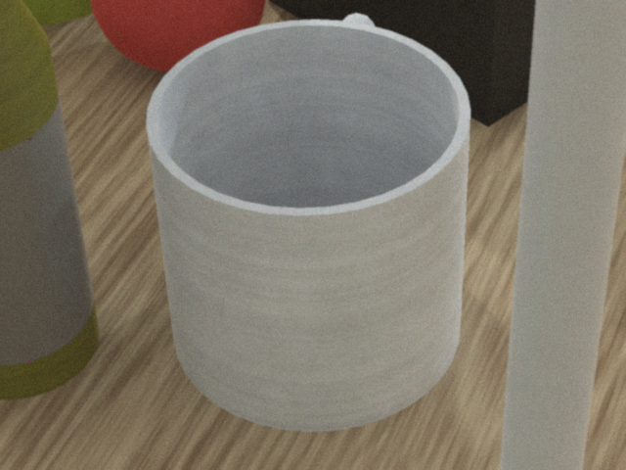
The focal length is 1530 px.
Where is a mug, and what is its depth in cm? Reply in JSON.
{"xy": [312, 275], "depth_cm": 40.6}
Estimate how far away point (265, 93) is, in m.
0.470
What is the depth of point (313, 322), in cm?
41.7
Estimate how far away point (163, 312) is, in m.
0.486
